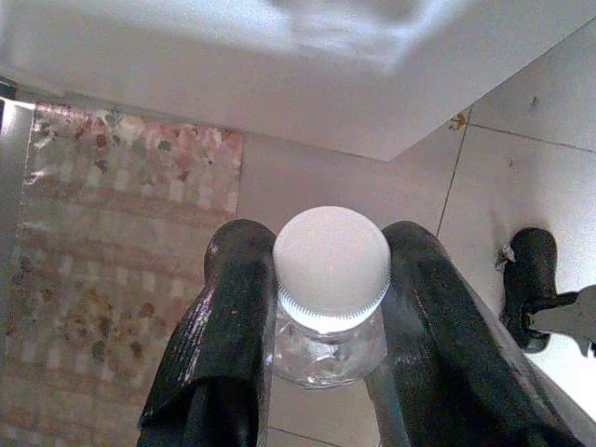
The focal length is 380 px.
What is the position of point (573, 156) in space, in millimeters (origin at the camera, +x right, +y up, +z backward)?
(430, 102, -589)

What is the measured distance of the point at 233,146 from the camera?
24.93 inches

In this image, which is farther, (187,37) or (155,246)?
(155,246)

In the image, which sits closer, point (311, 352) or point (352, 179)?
point (311, 352)

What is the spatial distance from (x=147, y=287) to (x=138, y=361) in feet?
0.455

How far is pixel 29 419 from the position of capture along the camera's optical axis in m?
0.705

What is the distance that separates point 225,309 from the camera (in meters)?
0.063

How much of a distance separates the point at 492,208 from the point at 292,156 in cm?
33.3

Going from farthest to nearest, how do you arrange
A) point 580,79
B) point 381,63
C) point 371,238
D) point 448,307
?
point 580,79 → point 381,63 → point 371,238 → point 448,307

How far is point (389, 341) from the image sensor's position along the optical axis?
0.271ft

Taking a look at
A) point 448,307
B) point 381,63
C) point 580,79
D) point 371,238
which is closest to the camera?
point 448,307

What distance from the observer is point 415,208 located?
61.3cm

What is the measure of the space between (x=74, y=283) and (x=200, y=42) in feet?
1.996

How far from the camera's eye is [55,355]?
69.1 cm

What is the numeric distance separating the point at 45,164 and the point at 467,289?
78.1 centimetres

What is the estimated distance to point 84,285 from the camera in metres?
0.677

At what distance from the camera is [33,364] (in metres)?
0.696

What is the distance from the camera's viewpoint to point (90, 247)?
67.1cm

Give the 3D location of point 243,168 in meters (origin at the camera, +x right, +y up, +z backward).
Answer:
(-0.096, 0.091, -0.637)

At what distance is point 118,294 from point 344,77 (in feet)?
1.976

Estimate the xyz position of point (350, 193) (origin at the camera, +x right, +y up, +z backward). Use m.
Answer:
(0.082, 0.047, -0.620)

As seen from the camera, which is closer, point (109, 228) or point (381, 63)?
point (381, 63)

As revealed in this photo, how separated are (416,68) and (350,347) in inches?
6.19
